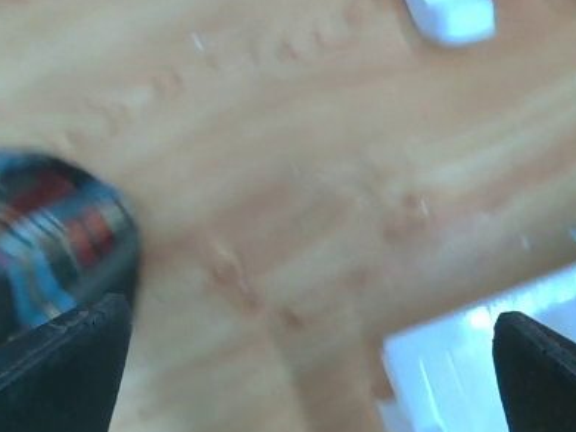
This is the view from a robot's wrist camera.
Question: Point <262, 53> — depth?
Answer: The camera is 12.3 in from point <262, 53>.

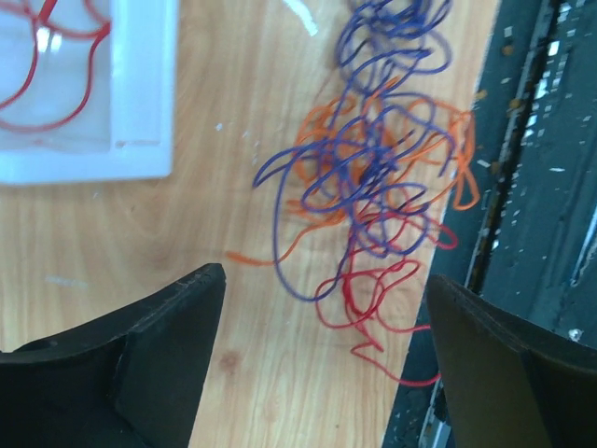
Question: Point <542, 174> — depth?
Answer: The camera is 9.5 in from point <542, 174>.

